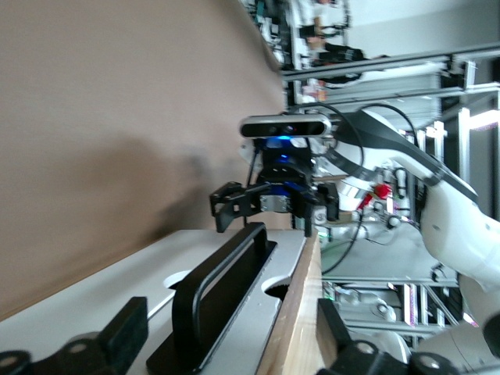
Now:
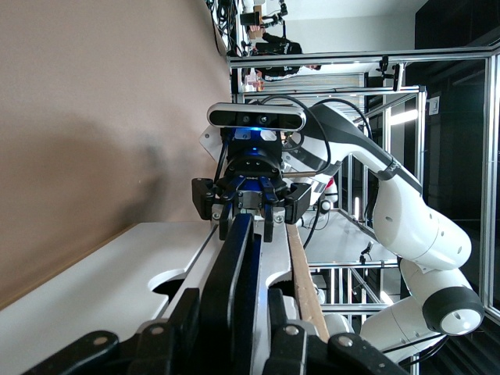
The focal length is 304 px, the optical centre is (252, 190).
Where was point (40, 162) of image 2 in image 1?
[92, 174]
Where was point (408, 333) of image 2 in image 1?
[469, 358]
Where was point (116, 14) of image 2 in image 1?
[161, 48]
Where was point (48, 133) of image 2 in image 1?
[99, 151]
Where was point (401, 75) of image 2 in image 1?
[471, 73]
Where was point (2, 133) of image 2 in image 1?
[63, 153]
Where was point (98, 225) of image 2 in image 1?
[141, 227]
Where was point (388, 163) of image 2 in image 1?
[433, 169]
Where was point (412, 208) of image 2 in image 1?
[464, 217]
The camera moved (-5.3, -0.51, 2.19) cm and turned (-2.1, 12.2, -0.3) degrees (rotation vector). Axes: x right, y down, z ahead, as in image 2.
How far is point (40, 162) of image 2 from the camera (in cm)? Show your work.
Match in image 1: (92, 174)
Lens distortion: small
Corrected for the turn = (92, 174) rotated by (2.1, -12.2, 0.3) degrees = (-3, 158)
Parallax in x = -3 - 40 = -43 px
Pixels from centre = -3 - 252 = -255 px
Depth = (focal length · move right - pixels from centre · move ahead) / parallax = (304 · (-5.3) - (-255) · 2.19) / (-43) = (-1611.2 - (-558.45)) / (-43) = -1052.75 / (-43) = 24.5 cm
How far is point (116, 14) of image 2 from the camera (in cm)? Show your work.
Match in image 1: (161, 48)
Lens distortion: small
Corrected for the turn = (161, 48) rotated by (2.1, -12.2, 0.3) degrees = (83, 19)
Parallax in x = 83 - 116 = -33 px
Pixels from centre = 83 - 252 = -169 px
Depth = (focal length · move right - pixels from centre · move ahead) / parallax = (304 · (-5.3) - (-169) · 2.19) / (-33) = (-1611.2 - (-370.11)) / (-33) = -1241.09 / (-33) = 37.6 cm
